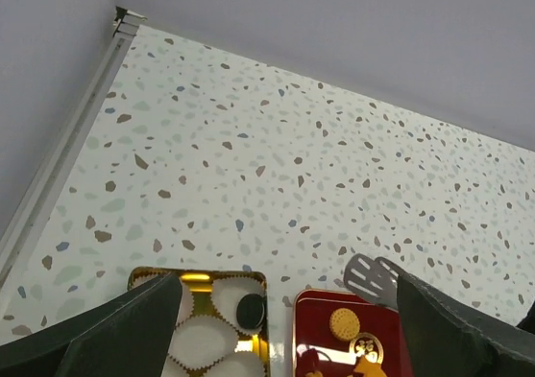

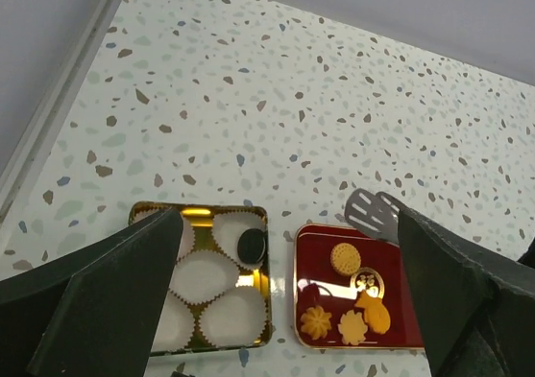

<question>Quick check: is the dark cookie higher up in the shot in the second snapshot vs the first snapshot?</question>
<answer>yes</answer>
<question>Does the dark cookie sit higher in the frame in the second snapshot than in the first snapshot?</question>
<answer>yes</answer>
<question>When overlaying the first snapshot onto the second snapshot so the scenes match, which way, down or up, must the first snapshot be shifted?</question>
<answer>up</answer>
